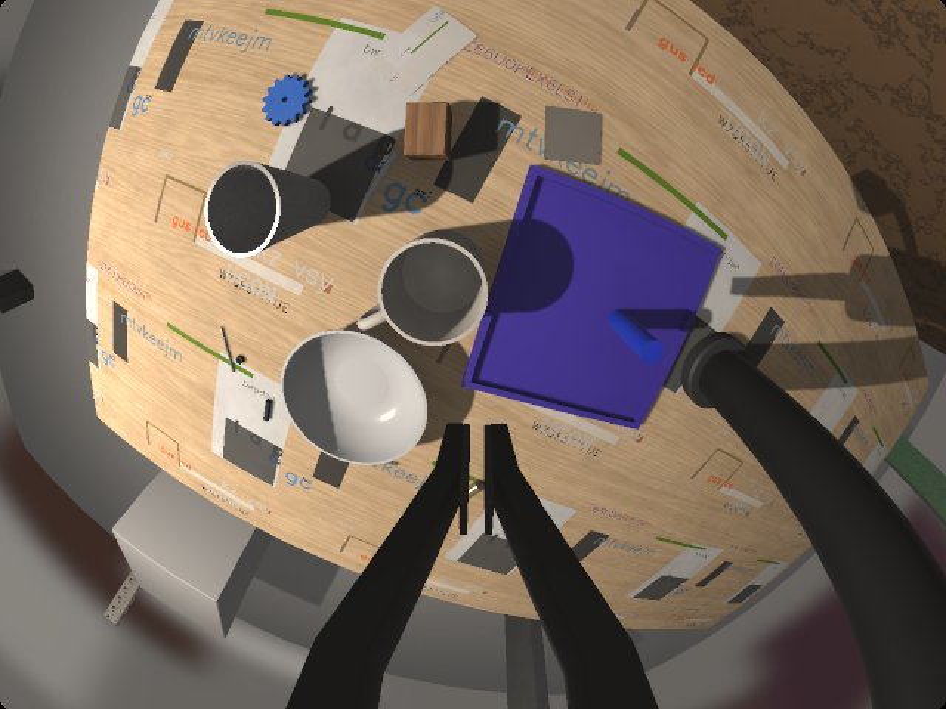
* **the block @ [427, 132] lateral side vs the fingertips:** left
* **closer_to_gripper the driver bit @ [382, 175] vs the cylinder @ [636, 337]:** cylinder
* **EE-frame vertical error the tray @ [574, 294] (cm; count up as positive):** 0.6
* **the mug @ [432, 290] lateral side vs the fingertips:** left
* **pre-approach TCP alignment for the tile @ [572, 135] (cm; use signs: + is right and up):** (8.3, 15.5)
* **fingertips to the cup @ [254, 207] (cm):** 26.8
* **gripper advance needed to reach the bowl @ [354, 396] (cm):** 22.0
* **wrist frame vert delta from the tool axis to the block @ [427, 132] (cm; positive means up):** 14.5
